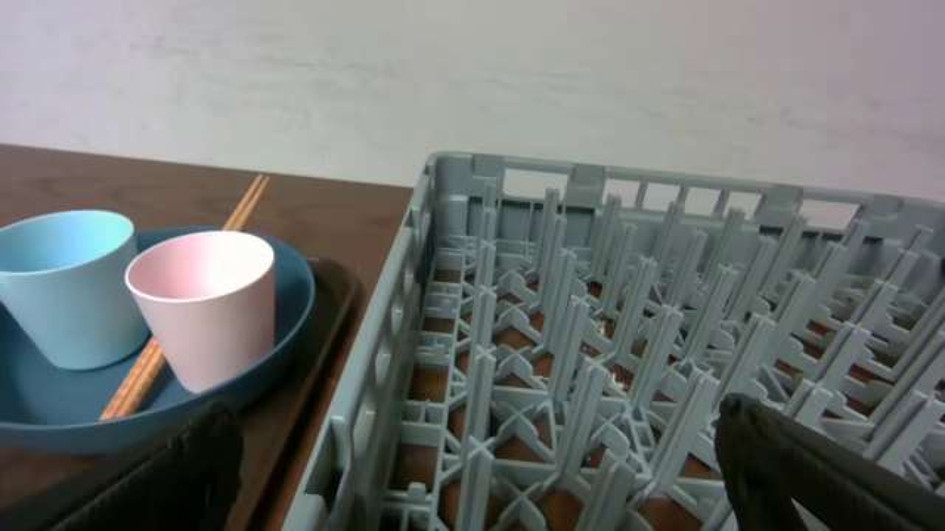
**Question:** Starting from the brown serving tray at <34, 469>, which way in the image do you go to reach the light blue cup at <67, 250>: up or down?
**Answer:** up

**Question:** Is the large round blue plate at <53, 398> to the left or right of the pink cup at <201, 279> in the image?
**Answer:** left

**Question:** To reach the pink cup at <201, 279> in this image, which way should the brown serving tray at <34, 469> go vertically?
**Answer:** up

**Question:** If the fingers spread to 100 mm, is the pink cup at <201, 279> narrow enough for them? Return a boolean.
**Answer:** true

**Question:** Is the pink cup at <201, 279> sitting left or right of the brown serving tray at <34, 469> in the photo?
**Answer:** right

